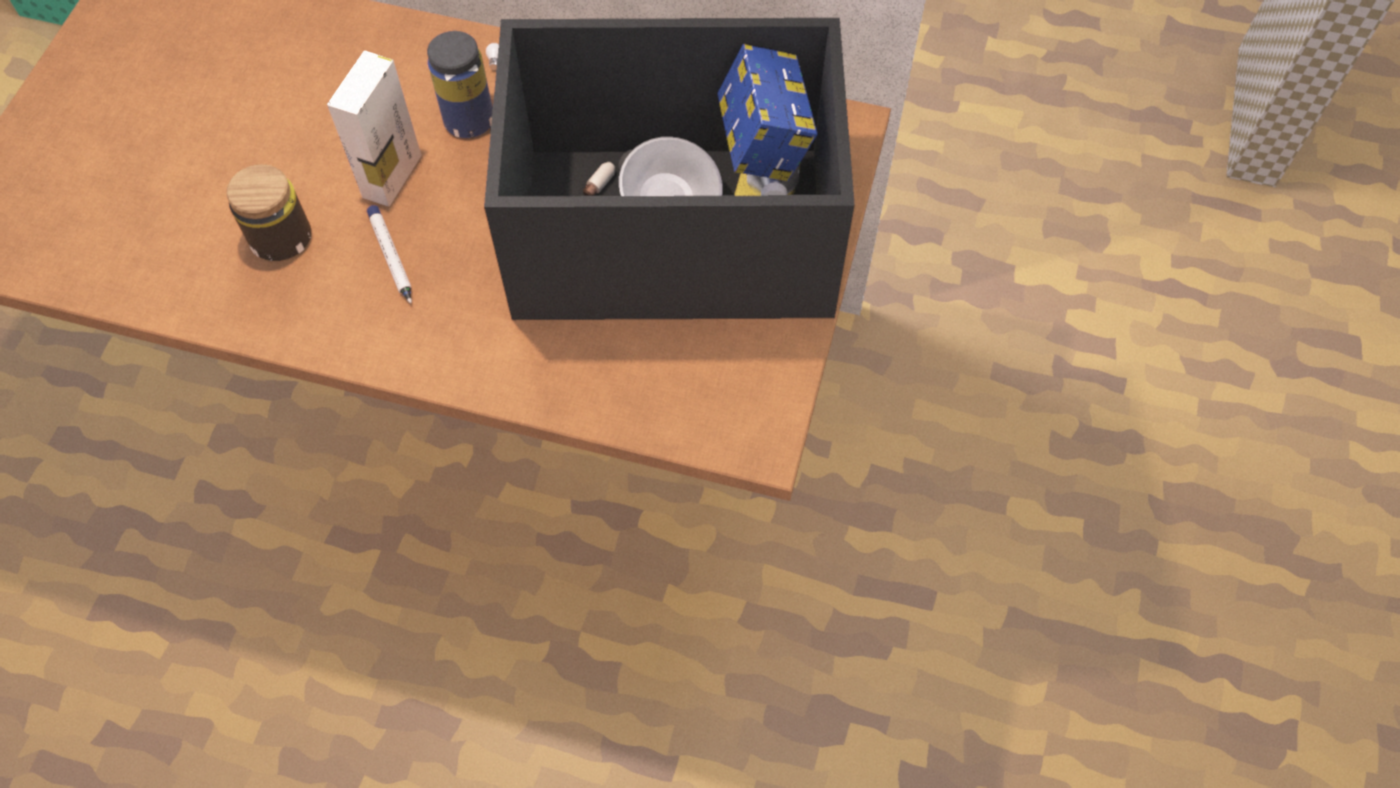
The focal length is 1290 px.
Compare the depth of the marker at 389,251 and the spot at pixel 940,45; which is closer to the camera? the marker at 389,251
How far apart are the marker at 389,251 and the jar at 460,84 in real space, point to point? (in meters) around 0.22 meters
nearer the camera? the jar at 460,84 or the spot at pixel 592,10 the jar at 460,84
